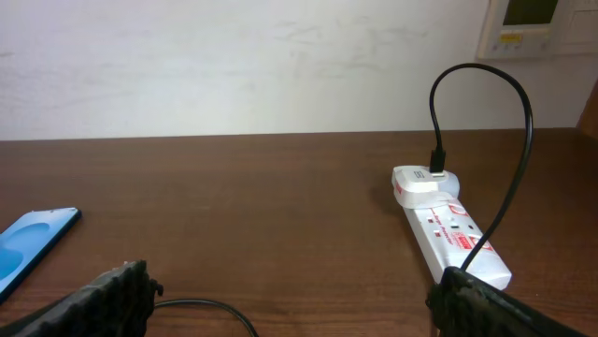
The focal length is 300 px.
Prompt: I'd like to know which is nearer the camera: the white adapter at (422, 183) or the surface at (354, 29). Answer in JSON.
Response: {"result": "white adapter at (422, 183)"}

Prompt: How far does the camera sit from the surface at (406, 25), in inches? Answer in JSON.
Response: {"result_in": 20.8}

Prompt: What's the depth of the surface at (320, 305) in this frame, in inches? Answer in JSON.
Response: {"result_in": 11.0}

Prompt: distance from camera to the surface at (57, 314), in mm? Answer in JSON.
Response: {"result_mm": 61}

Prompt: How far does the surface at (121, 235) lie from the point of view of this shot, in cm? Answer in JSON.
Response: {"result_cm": 37.0}

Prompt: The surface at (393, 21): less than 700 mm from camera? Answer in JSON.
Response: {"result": true}

